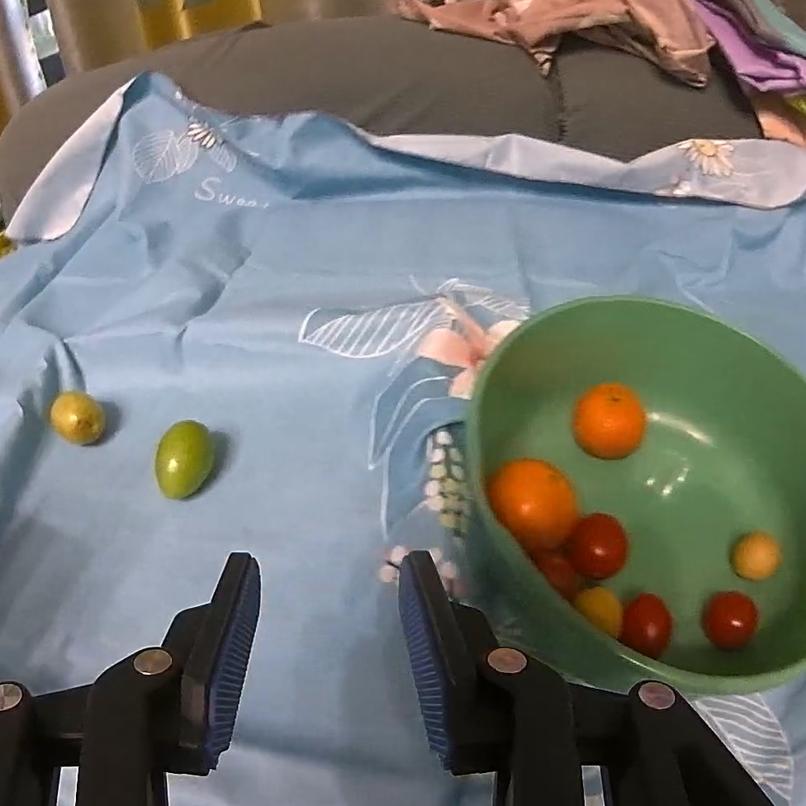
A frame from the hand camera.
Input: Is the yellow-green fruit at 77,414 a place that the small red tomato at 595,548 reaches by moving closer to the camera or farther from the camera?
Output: Farther
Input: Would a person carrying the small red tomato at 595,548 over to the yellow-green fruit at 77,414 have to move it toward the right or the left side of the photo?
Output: Left
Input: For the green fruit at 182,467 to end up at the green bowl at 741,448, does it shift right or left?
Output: Right
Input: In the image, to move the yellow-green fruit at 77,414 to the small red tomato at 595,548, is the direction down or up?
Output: Down
